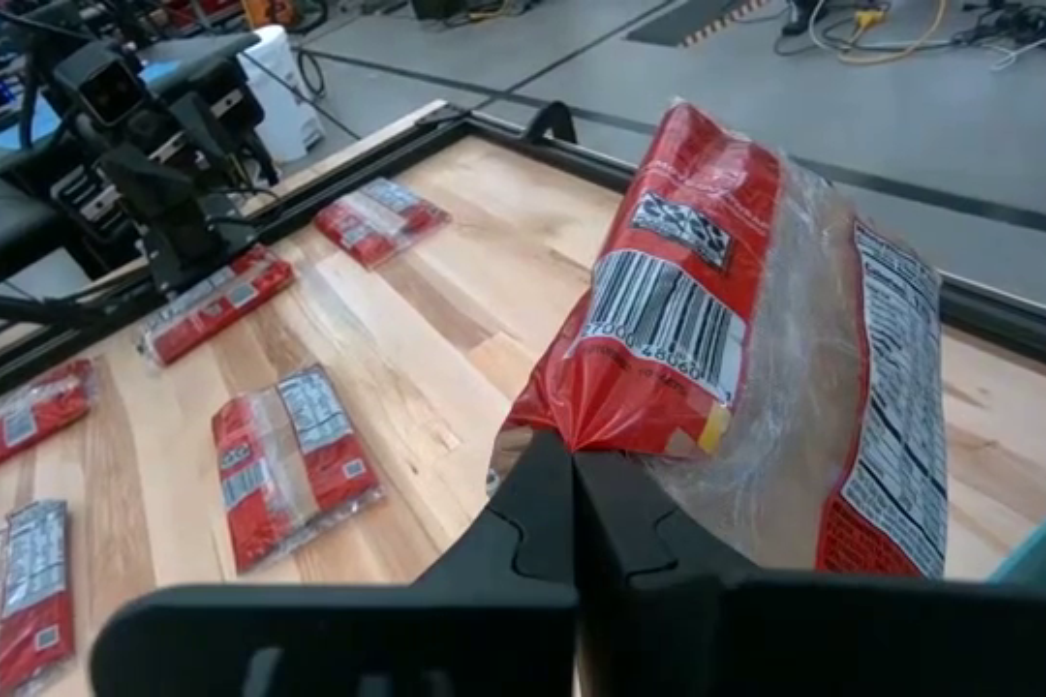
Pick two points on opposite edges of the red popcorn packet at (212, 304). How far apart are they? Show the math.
Actual span ≈ 17.0 cm
Endpoints: (141, 352), (281, 259)
Span in pixels = √((281 - 141)² + (352 - 259)²) = 168 px
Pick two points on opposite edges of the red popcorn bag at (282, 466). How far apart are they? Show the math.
Actual span ≈ 10.3 cm
Endpoints: (222, 491), (357, 435)
Span in pixels = √((357 - 222)² + (491 - 435)²) = 146 px
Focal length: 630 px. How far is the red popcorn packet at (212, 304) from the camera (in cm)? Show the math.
Distance from the camera = focal length · actual span / span in pixels = 630 · 17.0 / 168 = 63.8 cm
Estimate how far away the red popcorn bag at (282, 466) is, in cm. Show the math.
Distance from the camera = focal length · actual span / span in pixels = 630 · 10.3 / 146 = 44.4 cm
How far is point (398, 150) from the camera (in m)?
0.832
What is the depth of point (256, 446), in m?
0.464
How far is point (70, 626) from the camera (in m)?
0.400
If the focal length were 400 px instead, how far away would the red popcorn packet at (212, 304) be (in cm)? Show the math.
Distance from the camera = focal length · actual span / span in pixels = 400 · 17.0 / 168 = 40.5 cm
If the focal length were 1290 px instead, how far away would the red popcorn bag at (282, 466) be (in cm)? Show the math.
Distance from the camera = focal length · actual span / span in pixels = 1290 · 10.3 / 146 = 91.0 cm
